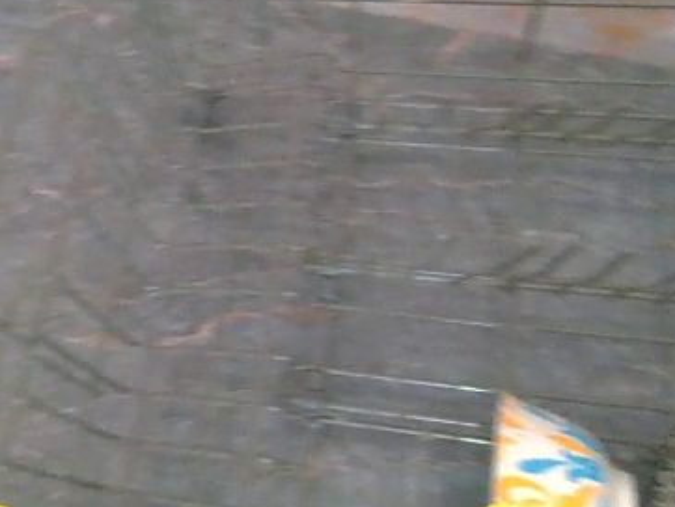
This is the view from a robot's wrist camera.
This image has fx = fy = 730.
distance camera to pixel 590,293 (inches): 18.9
pixel 90,418 distance from lens (inches): 18.1
direct distance pixel 157,243–pixel 590,293 (inches): 11.3
pixel 157,243 depth value (inches): 20.0
est. distance pixel 90,418 to pixel 110,383 (inches): 1.0
camera range to pixel 435,224 (inches): 19.8
spatial distance pixel 618,235 to pixel 618,342 (inches): 2.8
pixel 618,342 depth (from camera) (inches): 18.4
